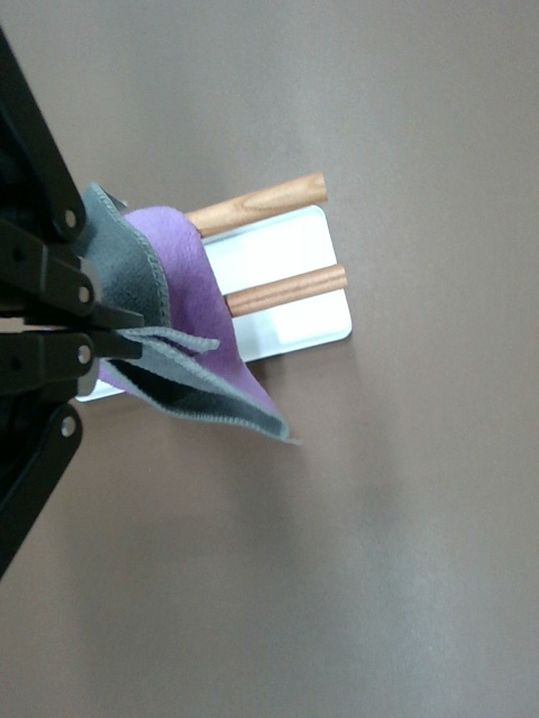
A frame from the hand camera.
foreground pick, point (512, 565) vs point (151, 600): point (512, 565)
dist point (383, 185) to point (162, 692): 0.445 metres
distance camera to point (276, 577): 0.341 metres
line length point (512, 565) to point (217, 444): 0.235 metres
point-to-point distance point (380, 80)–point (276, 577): 0.396 metres
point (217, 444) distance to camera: 0.351 metres
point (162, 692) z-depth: 0.355 metres
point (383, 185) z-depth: 0.332 metres
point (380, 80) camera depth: 0.333 metres
